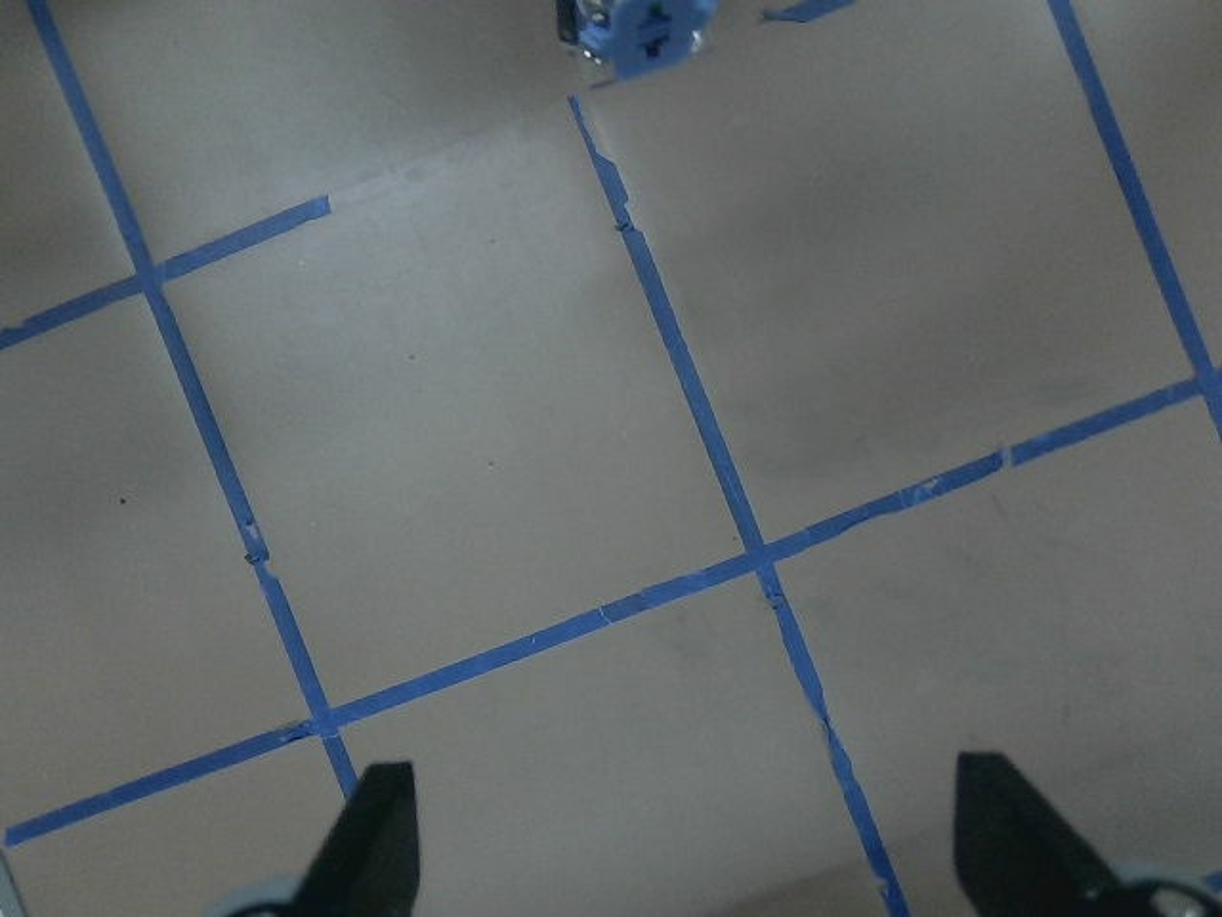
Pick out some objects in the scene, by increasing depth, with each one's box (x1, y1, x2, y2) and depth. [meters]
blue tape: [1010, 380, 1201, 466]; 0.443 m
blue tape: [764, 451, 1004, 562]; 0.449 m
blue tape: [157, 195, 330, 283]; 0.454 m
blue tape: [0, 277, 141, 350]; 0.460 m
blue tape: [6, 724, 311, 846]; 0.462 m

